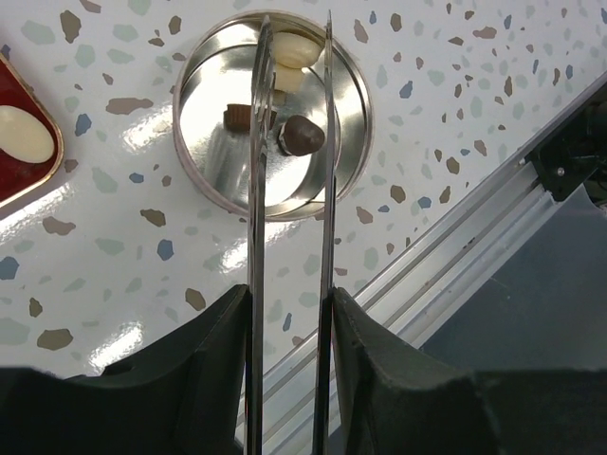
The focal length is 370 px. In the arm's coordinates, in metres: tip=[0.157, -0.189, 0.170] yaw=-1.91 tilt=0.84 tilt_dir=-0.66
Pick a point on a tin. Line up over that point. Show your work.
Tin: pixel (211, 128)
Spot straight below the gripper: (231, 250)
Offset right in the image: about -0.016 m
Offset up in the image: about 0.094 m
Image right, in the arm's axes = (cos(yaw), sin(yaw)) = (cos(-1.91), sin(-1.91)) = (-0.333, -0.943)
Image up, in the arm's axes = (-sin(yaw), cos(yaw)) = (0.943, -0.333)
Move = offset right * image right + offset up * image up = -0.016 * (-0.333, -0.943) + 0.094 * (0.943, -0.333) = (0.094, -0.016) m
Goal = tip + move = (0.157, -0.189) + (0.094, -0.016) = (0.251, -0.205) m
Distance to move = sqrt(0.094^2 + (-0.016)^2) = 0.095 m
Lined up already (within 0.02 m)? 0.095 >= 0.02, so no
